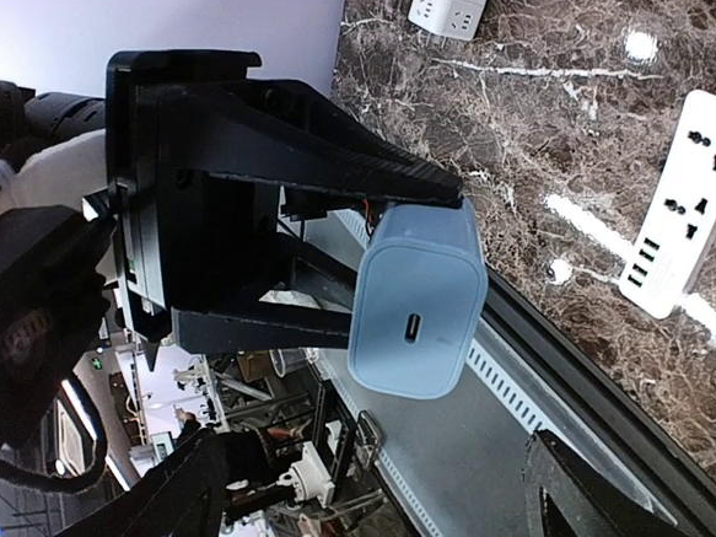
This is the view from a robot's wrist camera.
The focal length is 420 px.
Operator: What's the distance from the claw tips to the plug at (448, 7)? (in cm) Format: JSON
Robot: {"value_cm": 39.2}
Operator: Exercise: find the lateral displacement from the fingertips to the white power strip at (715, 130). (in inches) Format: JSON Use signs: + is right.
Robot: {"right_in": 8.4}
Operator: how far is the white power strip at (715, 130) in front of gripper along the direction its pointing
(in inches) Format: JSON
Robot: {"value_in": 5.8}
